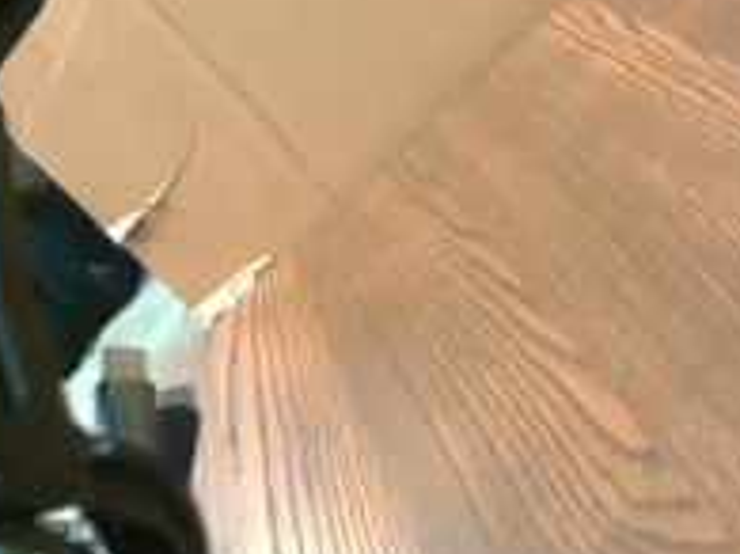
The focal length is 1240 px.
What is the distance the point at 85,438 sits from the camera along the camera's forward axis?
0.554ft

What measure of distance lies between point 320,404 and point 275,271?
216mm

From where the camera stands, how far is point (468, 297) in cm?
74.5

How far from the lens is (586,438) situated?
0.591 m

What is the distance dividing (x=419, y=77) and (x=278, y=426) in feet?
1.041

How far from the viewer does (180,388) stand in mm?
910

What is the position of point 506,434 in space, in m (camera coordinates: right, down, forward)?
(0.064, 0.078, 0.631)

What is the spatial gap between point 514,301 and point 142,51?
0.369 metres

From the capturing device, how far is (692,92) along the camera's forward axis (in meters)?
0.742

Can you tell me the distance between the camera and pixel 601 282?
0.668m

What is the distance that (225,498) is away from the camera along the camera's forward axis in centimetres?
76.3

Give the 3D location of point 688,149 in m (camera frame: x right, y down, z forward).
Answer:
(0.164, -0.067, 0.706)

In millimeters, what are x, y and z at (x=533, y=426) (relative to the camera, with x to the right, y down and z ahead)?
(75, 73, 622)

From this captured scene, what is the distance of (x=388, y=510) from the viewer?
650 mm

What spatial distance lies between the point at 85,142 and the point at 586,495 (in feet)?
1.712

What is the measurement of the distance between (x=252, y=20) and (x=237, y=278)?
20.7cm

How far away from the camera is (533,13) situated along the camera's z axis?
0.970m
